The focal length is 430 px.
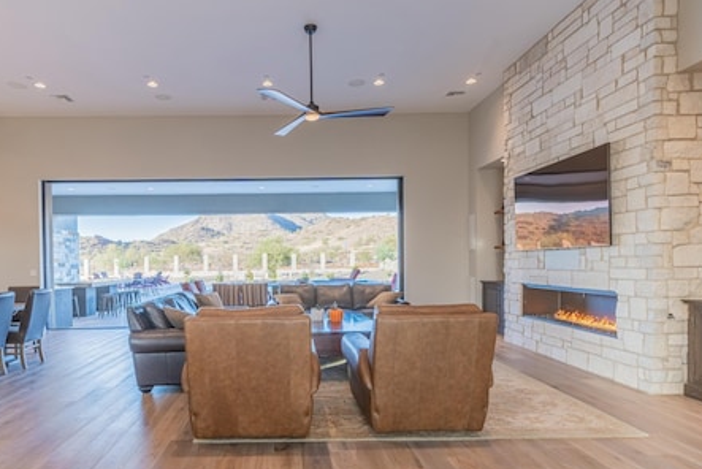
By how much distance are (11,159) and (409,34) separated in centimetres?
723

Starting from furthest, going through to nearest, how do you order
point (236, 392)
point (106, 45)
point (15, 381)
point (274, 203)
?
point (274, 203)
point (106, 45)
point (15, 381)
point (236, 392)

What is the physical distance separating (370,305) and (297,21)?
435 cm

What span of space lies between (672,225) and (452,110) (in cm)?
479

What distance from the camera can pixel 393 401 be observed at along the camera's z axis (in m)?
3.02

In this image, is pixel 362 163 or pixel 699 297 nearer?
pixel 699 297

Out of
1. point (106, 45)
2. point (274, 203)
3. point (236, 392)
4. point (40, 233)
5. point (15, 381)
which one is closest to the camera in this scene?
point (236, 392)

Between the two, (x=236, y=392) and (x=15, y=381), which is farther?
(x=15, y=381)

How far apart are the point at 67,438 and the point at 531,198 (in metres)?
5.98

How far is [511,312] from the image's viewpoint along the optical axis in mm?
6777

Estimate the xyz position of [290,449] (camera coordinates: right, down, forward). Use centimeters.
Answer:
(-43, 150, 283)

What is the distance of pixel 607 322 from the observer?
5.24 meters

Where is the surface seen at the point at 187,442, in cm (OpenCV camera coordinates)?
(-120, 153, 288)

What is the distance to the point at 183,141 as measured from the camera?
781 cm

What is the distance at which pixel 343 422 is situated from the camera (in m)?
3.35

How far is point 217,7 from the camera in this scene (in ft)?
15.3

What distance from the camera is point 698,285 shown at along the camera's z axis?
4.41 meters

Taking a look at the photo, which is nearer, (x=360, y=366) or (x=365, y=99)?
(x=360, y=366)

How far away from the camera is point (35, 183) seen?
7320 mm

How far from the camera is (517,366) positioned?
5.34 m

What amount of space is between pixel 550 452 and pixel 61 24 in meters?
6.29

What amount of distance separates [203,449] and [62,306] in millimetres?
7263

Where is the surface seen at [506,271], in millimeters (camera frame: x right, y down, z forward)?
(2337, 617, 6997)
